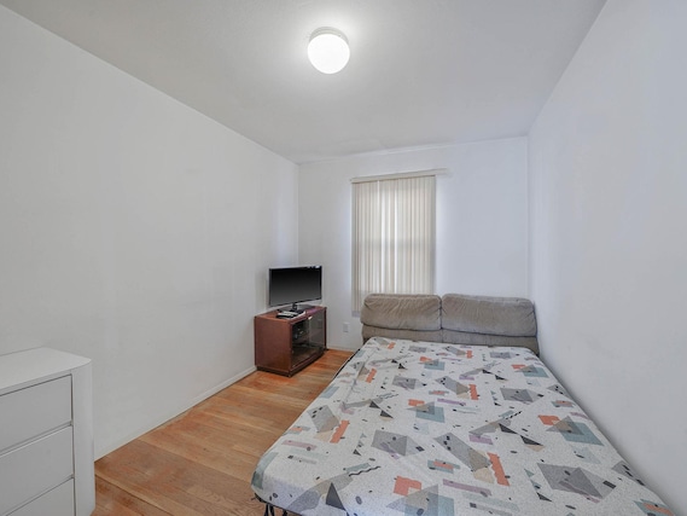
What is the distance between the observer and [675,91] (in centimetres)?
83

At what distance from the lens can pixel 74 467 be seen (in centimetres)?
140

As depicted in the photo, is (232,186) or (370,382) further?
(232,186)

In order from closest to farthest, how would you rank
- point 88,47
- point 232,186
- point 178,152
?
point 88,47, point 178,152, point 232,186

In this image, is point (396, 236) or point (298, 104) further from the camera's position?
point (396, 236)

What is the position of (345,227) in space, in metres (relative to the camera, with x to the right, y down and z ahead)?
(0.06, -0.42, 3.66)

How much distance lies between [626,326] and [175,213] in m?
3.07

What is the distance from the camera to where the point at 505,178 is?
2900mm

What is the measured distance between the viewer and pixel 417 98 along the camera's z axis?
2147mm

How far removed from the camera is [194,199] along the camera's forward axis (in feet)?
8.18

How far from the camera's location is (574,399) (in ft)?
5.35

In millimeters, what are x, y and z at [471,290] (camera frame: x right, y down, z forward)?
(1552, 390, 3029)

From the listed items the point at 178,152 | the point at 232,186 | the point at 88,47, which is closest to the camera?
the point at 88,47

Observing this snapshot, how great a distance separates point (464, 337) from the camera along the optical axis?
2.67 m

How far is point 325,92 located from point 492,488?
8.42 feet

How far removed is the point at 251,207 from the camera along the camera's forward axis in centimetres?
312

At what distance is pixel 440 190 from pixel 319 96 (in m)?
1.79

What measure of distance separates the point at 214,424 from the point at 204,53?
2706 mm

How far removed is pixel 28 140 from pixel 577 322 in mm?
3468

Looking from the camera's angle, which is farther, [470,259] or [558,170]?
[470,259]

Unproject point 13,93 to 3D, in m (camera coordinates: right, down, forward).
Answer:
(-1.77, -0.89, 1.54)

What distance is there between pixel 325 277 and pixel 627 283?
3.11m

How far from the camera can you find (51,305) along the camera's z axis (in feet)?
5.44
